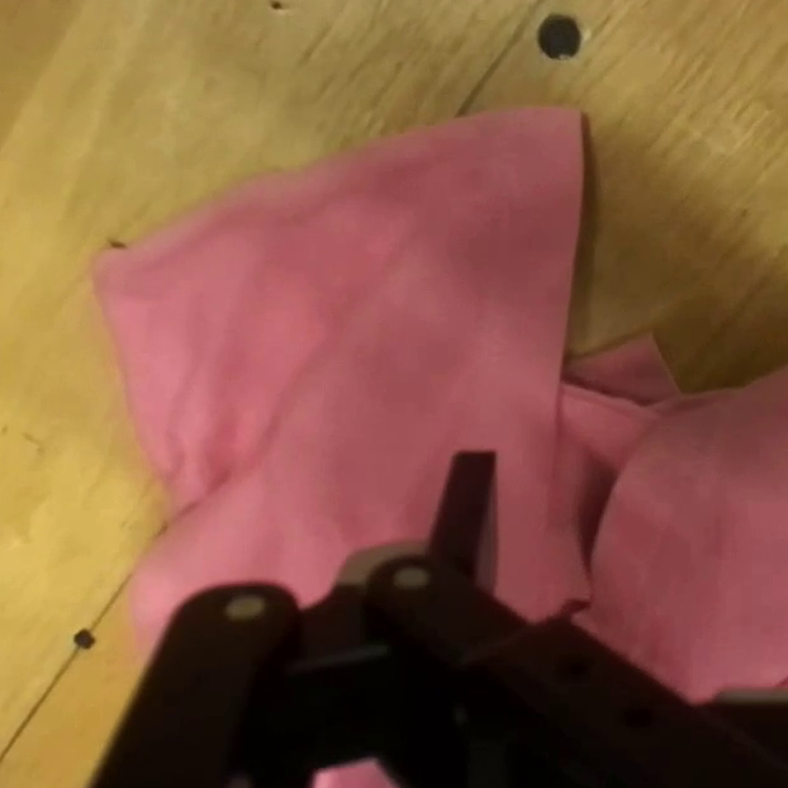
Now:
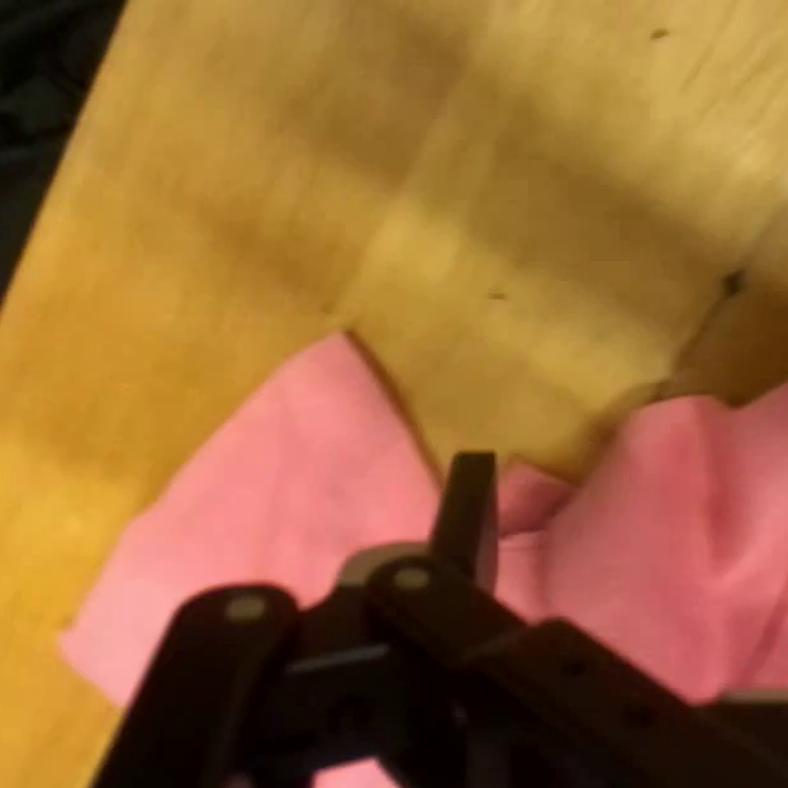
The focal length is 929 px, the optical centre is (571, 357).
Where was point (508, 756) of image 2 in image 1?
on the gripper
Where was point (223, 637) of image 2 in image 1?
on the gripper
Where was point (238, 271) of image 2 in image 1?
out of view
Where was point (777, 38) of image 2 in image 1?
[393, 27]
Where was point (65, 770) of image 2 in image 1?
out of view
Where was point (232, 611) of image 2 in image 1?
on the gripper
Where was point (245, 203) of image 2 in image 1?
out of view
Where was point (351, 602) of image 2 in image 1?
on the gripper
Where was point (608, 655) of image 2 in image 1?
on the gripper
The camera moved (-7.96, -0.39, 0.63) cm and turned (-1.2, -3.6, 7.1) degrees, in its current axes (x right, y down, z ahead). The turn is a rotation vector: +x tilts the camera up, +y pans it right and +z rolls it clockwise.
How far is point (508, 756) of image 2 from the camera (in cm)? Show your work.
In image 1: it moves with the camera, so can't triangulate
Estimated depth ~ 9.5 cm
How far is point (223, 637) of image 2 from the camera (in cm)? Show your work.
In image 1: it moves with the camera, so can't triangulate
Estimated depth ~ 10.2 cm
